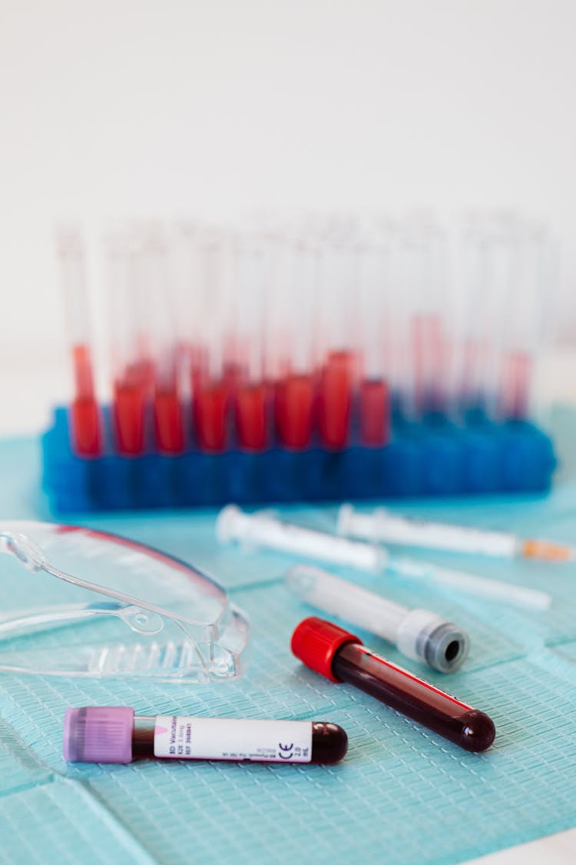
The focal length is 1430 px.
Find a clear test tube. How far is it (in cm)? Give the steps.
Pixel: (78, 346)
Endpoints: (70, 227), (89, 455)
Apparent size = sqrt((89 - 70)^2 + (455 - 227)^2) = 229 px
Physical size ≈ 8.4 cm
Depth = focal length * physical size / apparent size = 1430 * 8.4 / 229 = 52.5 cm
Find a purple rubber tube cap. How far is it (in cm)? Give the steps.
Pixel: (98, 734)
Endpoints: (64, 738), (132, 730)
Apparent size = sqrt((132 - 64)^2 + (738 - 730)^2) = 68 px
Physical size ≈ 1.8 cm
Depth = focal length * physical size / apparent size = 1430 * 1.8 / 68 = 37.9 cm
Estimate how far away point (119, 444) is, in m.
0.528
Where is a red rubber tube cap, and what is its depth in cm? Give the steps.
Pixel: (319, 644)
Endpoints: (293, 632), (361, 643)
Apparent size = sqrt((361 - 293)^2 + (643 - 632)^2) = 69 px
Physical size ≈ 2.0 cm
Depth = focal length * physical size / apparent size = 1430 * 2.0 / 69 = 41.4 cm
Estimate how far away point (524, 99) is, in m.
0.704
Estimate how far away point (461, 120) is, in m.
0.705
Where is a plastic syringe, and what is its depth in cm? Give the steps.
Pixel: (363, 556)
Endpoints: (216, 520), (550, 603)
Apparent size = sqrt((550 - 216)^2 + (603 - 520)^2) = 344 px
Physical size ≈ 11.7 cm
Depth = focal length * physical size / apparent size = 1430 * 11.7 / 344 = 48.6 cm
